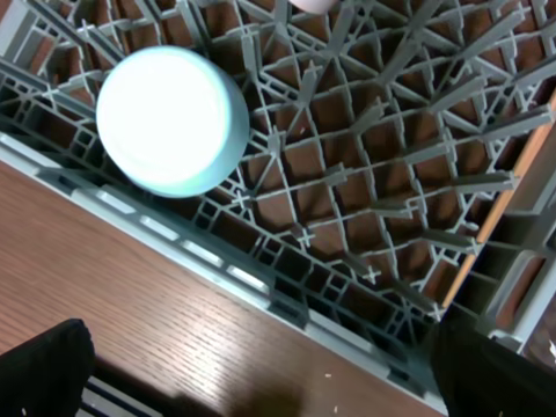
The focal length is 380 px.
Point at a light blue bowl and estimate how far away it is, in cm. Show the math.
Position in the image: (172, 119)
Edges: (116, 65), (227, 176)
Size in the image = √((227 − 116)² + (176 − 65)²) = 157 px
Real size ≈ 11.3 cm
Distance from the camera = focal length × real size ÷ size in the image = 380 × 11.3 ÷ 157 = 27.4 cm
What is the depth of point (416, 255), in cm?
34.9
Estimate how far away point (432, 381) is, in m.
0.280
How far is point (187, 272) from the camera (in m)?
0.360
